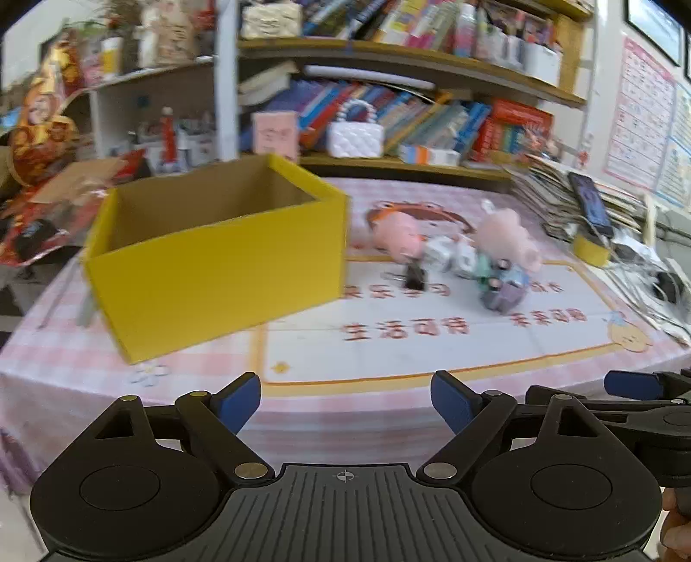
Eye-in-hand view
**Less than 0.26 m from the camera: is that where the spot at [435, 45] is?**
No

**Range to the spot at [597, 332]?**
Close to 33.2 cm.

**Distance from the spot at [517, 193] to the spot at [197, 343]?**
Roughly 77.9 cm.

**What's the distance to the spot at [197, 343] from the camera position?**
28.3 cm, roughly.

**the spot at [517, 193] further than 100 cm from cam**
No

